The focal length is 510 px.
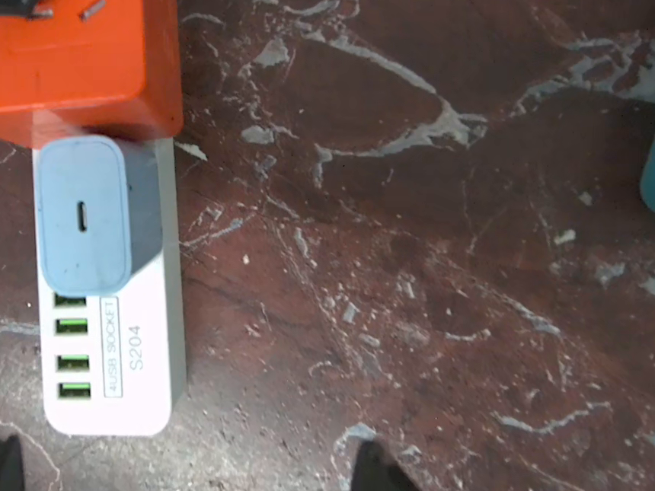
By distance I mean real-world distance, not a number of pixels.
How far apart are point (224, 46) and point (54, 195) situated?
0.103m

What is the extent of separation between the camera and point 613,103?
223mm

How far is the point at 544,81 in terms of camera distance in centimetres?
21.9

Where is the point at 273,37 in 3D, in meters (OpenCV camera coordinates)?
(-0.022, -0.079, 0.206)

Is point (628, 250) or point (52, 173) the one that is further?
point (628, 250)

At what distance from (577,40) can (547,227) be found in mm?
66

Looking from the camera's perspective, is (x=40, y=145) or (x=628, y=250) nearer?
(x=40, y=145)

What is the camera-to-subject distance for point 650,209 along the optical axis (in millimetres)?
227

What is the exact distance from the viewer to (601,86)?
0.222 metres

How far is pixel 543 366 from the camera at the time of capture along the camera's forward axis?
227 millimetres

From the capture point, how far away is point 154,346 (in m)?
0.181

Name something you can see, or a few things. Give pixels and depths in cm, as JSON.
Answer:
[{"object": "white socket strip", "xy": [132, 358], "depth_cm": 18.0}, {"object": "orange cube socket", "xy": [62, 42], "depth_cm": 11.1}, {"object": "light blue plug", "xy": [84, 211], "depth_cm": 13.4}]

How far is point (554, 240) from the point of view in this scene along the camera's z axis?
224mm

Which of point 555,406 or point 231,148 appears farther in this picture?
point 555,406

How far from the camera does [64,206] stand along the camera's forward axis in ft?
0.431

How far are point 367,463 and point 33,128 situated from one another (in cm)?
11.1

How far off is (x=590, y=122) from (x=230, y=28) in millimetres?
139

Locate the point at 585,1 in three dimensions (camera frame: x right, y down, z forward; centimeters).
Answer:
(9.2, -8.7, 21.9)
